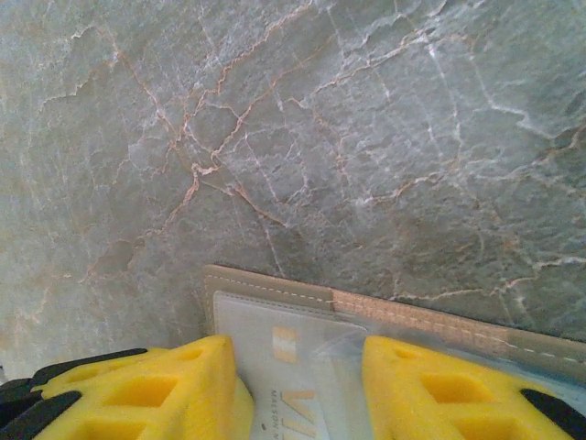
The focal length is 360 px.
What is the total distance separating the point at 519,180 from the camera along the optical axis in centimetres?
6.9

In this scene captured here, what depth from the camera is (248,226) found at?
0.389 feet

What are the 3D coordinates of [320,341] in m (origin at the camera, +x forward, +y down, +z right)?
(0.107, 0.037, 0.007)

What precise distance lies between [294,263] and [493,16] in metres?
0.077

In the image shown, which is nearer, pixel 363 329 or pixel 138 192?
pixel 363 329

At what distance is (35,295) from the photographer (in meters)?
0.295

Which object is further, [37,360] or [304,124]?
[37,360]

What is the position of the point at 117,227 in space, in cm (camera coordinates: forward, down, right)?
(17.7, 0.5, -8.9)

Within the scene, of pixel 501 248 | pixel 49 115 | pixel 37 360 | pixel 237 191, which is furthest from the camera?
pixel 37 360

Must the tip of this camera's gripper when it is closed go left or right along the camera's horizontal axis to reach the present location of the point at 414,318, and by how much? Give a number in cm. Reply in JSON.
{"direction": "right", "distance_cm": 2.9}

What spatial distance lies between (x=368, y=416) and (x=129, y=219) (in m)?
0.131

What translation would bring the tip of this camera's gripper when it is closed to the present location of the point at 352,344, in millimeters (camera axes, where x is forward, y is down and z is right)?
(7, 1, 15)

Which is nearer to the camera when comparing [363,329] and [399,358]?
[399,358]

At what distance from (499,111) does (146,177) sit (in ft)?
0.434

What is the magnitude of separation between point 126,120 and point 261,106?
0.257ft

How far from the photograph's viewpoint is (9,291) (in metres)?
0.347

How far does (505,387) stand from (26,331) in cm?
40.9

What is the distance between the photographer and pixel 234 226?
12.3cm

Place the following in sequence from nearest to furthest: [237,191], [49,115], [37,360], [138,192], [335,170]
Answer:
[335,170] → [237,191] → [138,192] → [49,115] → [37,360]

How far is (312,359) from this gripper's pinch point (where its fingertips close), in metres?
0.019

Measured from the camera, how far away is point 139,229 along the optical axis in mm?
164

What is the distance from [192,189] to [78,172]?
0.329 ft

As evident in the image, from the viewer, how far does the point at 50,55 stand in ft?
0.608

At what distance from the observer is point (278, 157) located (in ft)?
0.344

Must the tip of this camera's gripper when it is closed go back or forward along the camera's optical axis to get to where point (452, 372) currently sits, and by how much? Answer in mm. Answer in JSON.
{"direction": "back", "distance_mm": 23}

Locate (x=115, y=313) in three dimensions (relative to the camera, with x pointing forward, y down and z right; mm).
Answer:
(199, 54, -101)

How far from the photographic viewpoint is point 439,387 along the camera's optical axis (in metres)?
0.072
